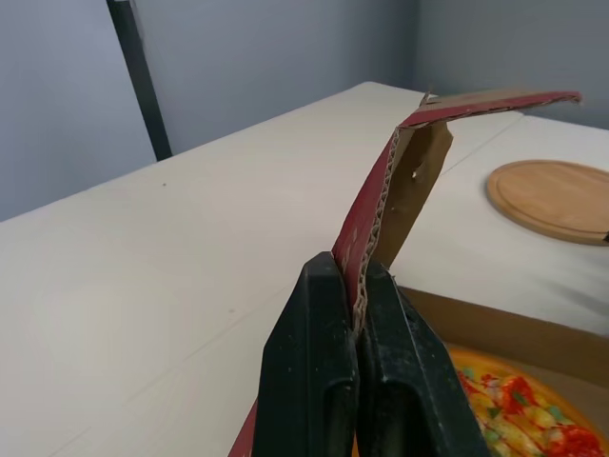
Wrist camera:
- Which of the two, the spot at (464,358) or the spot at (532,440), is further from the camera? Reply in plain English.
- Of the spot at (464,358) and the spot at (532,440), the more remote from the camera is the spot at (464,358).
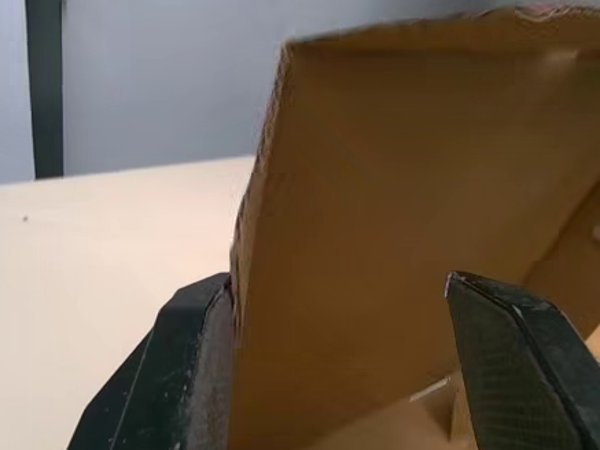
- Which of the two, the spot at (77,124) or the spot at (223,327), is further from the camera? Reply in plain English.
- Of the spot at (77,124) and the spot at (223,327), the more remote from the camera is the spot at (77,124).
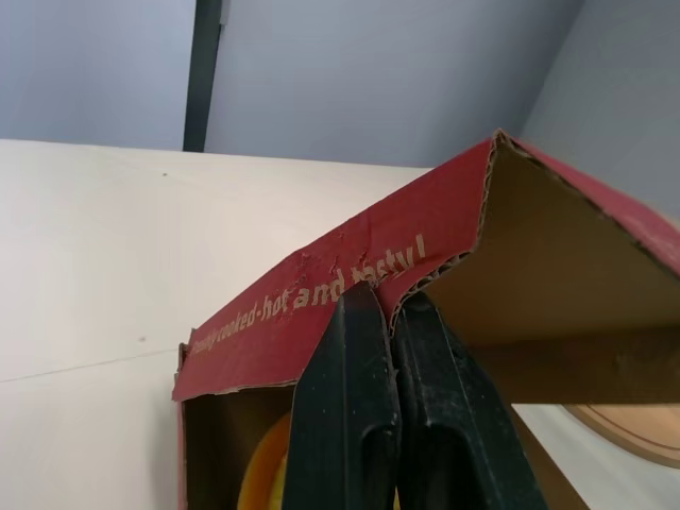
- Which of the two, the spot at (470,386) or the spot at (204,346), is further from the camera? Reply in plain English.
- Of the spot at (470,386) and the spot at (204,346), the more remote from the camera is the spot at (204,346).
